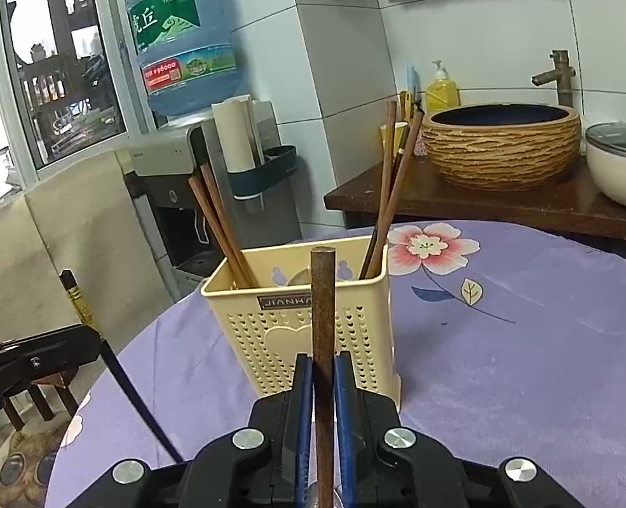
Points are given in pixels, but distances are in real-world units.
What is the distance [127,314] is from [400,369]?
969mm

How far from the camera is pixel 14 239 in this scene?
798 mm

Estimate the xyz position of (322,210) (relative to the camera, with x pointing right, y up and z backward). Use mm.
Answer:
(26, 120, -1076)

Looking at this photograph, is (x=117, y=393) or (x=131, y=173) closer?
(x=117, y=393)

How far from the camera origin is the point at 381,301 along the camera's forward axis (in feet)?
0.873

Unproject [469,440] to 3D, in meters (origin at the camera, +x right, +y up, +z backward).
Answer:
(0.130, -0.156, -0.281)

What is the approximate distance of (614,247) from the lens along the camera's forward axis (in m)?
0.576

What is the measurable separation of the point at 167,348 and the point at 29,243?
0.664m

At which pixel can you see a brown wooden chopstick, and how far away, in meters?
(323, 319), 0.119 meters

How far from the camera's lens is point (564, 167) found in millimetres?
680

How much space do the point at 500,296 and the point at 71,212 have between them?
3.384 ft

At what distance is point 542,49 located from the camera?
0.825 m

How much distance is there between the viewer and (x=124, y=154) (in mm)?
1028

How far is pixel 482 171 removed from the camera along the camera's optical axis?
2.351ft

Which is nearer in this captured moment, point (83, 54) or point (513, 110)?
point (513, 110)

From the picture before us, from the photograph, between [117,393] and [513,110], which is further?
[513,110]

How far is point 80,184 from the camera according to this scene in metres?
0.934

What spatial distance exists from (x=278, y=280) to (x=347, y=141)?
743mm
